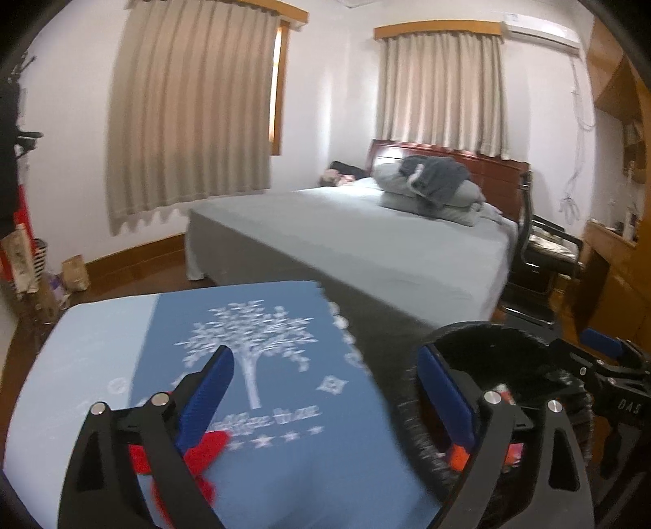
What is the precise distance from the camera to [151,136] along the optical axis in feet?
4.356

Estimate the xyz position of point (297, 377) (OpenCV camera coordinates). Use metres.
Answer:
(-0.035, 0.126, 0.295)

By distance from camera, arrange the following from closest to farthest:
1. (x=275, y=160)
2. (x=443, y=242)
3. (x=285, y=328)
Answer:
(x=285, y=328) → (x=443, y=242) → (x=275, y=160)

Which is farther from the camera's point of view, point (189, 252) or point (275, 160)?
point (275, 160)

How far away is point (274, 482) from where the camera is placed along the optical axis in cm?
16.9

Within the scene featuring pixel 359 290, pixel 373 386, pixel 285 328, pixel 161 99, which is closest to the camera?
pixel 373 386

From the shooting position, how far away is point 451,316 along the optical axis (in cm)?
52.2

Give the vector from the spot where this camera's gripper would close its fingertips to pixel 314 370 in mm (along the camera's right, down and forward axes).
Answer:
(-14, 86, 177)

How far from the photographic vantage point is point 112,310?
1.176 ft

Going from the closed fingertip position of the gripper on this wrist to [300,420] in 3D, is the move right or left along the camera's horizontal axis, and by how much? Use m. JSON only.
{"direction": "left", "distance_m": 0.027}

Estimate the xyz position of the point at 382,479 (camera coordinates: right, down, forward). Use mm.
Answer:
(54, 192, 175)

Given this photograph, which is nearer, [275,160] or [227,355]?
[227,355]

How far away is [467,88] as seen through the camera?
5.157 feet

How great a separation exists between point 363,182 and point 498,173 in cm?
136.0

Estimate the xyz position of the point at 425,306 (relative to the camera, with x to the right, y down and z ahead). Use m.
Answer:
(0.241, 0.069, 0.563)

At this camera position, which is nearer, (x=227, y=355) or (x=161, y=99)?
(x=227, y=355)

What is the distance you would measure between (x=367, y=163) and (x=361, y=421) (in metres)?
2.882

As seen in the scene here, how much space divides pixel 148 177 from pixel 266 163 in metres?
1.130

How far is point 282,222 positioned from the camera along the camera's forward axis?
3.593 ft

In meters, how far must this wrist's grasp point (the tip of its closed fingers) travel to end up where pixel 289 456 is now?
0.160

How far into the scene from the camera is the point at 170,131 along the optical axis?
4.683 ft

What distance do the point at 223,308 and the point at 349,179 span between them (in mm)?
2564

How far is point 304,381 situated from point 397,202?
152.8cm

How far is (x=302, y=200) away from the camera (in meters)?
1.571

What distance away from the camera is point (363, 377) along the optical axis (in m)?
0.301

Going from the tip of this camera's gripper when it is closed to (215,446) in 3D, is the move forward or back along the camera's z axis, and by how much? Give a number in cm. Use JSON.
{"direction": "forward", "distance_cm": 4.6}

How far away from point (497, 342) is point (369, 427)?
288 mm
